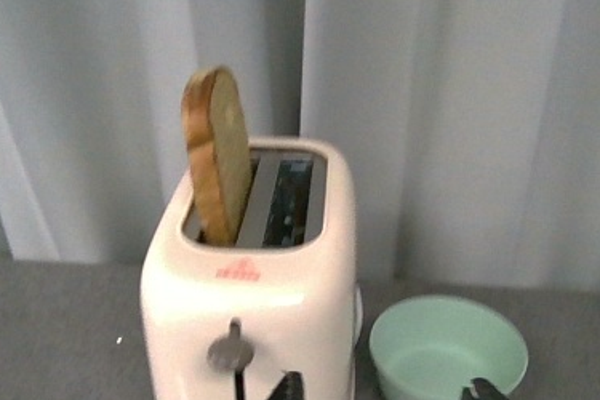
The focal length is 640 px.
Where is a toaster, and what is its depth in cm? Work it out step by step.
Location: (245, 314)
Endpoints: (141, 307), (360, 307)
Size in pixels = 360 - 141 = 219 px
Physical size ≈ 12.9 cm
Distance = focal length * physical size / size in pixels = 640 * 12.9 / 219 = 37.7 cm
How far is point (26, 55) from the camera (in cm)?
52.5
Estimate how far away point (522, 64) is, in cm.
49.9
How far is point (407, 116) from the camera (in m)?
0.560
